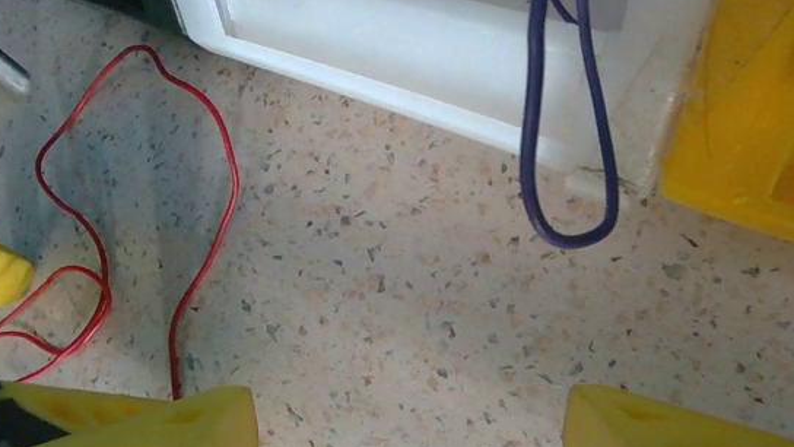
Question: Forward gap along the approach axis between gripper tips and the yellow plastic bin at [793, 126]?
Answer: ~0.5 cm

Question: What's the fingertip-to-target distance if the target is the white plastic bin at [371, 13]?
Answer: ~7.6 cm

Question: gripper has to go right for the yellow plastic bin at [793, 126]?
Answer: yep

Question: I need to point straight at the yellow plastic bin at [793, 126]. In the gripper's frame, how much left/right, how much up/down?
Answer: 5.1 cm to the right, 4.8 cm up

